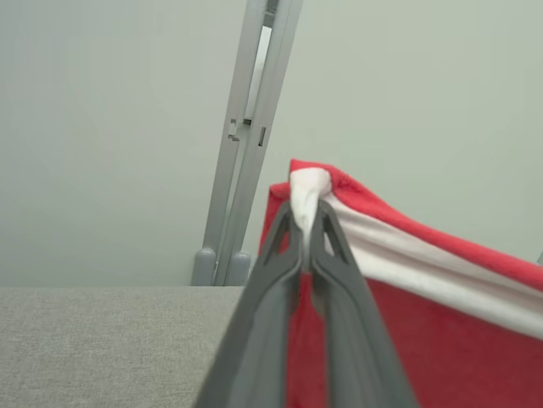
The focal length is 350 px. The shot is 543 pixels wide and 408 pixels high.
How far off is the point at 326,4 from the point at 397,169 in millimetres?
359

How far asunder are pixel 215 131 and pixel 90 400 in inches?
17.36

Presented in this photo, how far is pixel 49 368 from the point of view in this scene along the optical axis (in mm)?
274

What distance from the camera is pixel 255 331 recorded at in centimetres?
6.5

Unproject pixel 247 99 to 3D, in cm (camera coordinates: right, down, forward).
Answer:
(-4.0, -17.9, 59.7)

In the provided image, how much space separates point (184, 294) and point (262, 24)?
42.0 cm

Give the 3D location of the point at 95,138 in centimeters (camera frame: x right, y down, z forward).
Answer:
(-27.6, -10.3, 56.3)

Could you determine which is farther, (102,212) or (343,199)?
(102,212)

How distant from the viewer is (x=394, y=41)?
1.984 ft

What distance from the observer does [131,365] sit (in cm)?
29.1

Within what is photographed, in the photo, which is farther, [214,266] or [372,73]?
[214,266]

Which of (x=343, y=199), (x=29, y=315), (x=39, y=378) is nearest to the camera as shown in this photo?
(x=343, y=199)

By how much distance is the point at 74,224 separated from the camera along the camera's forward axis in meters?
0.618

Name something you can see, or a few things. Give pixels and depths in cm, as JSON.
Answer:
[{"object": "metal post", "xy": [249, 125], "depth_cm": 61.8}]

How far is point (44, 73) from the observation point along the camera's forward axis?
505 millimetres

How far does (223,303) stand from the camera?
1.307 ft

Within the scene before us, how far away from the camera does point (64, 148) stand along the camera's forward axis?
0.559 metres

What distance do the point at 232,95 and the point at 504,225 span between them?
815 mm
